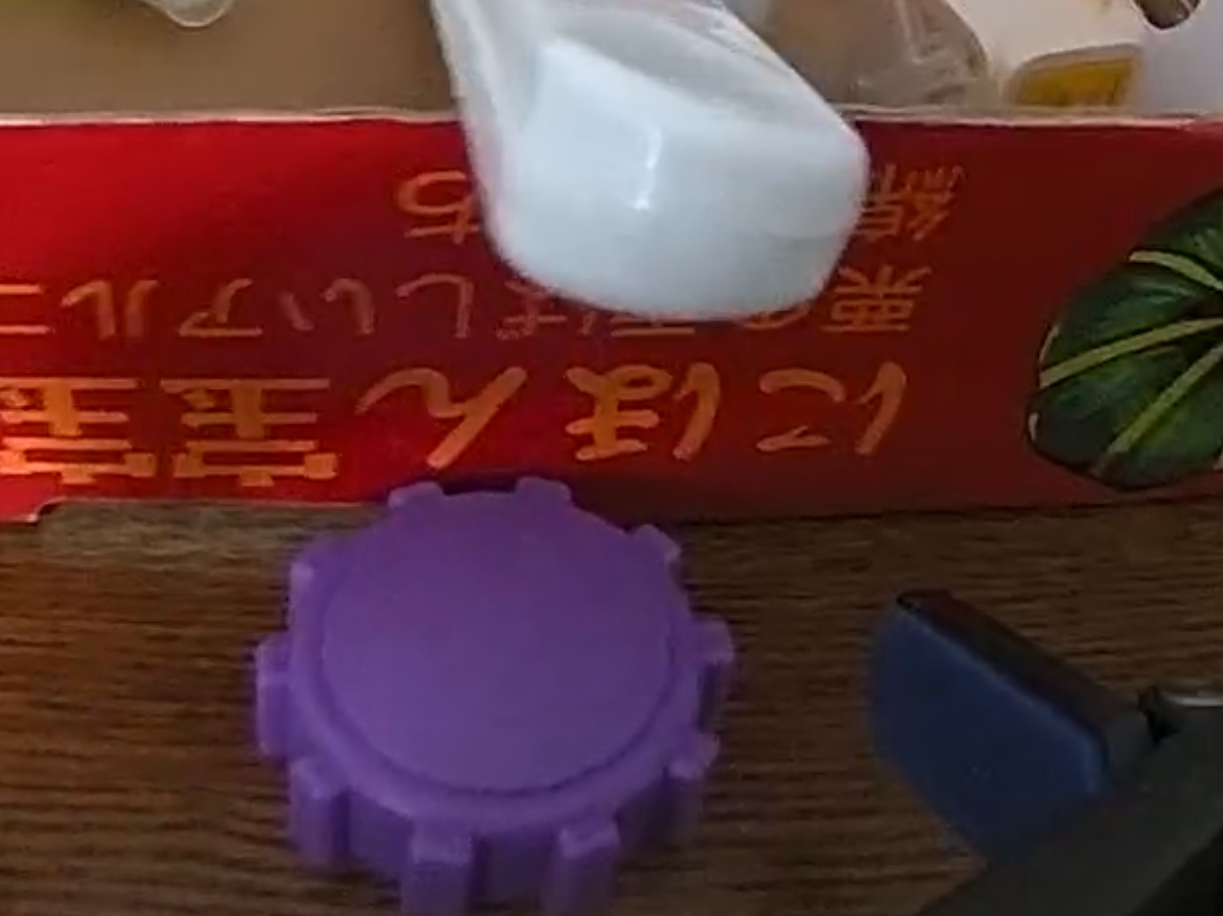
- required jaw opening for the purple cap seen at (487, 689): 5.1 centimeters
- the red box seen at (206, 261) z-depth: 15.6 centimeters
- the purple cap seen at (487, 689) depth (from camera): 15.6 centimeters
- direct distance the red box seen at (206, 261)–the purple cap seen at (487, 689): 5.4 centimeters
